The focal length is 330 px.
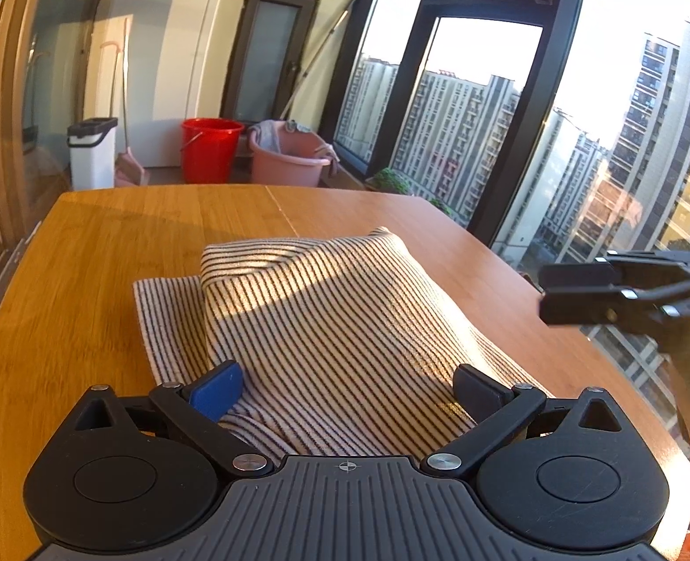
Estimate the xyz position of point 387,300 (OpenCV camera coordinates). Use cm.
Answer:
(2.3, 1.1, 17.8)

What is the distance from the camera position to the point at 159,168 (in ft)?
5.220

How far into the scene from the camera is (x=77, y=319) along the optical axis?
16.2cm

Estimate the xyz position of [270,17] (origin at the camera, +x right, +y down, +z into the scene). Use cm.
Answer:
(-41.4, -147.3, 138.1)

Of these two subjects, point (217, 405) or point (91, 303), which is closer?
point (217, 405)

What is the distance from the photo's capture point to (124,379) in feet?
0.474

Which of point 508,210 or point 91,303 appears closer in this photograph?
point 91,303

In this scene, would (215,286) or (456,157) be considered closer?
(215,286)

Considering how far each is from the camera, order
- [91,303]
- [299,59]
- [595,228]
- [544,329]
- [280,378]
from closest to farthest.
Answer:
[280,378], [91,303], [544,329], [595,228], [299,59]

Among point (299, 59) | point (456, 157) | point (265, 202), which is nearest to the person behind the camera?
point (265, 202)

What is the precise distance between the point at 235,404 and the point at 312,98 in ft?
6.668

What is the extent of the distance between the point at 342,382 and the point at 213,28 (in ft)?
6.353

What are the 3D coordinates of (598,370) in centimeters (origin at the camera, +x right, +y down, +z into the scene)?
(26.6, 9.3, 26.0)

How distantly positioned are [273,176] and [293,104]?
0.665 metres

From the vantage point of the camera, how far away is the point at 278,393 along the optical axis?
13.0 cm

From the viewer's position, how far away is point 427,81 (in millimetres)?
1200

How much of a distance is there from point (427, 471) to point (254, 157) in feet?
5.211

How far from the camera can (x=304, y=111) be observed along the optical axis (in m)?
1.819

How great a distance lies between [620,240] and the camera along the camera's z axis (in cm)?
65.2

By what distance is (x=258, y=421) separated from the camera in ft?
0.392

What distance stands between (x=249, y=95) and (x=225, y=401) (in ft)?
6.454

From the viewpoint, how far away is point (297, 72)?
1.640 m

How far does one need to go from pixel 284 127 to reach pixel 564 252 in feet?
4.838
